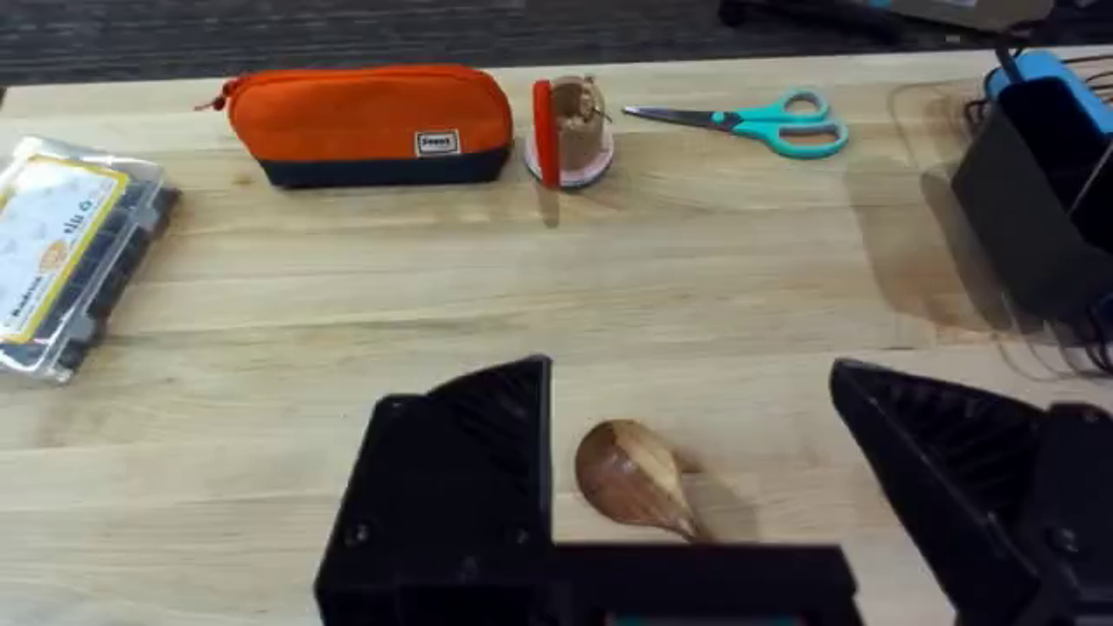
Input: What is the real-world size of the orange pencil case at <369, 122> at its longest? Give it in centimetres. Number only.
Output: 23.1
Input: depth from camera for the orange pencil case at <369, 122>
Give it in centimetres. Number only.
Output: 51.7
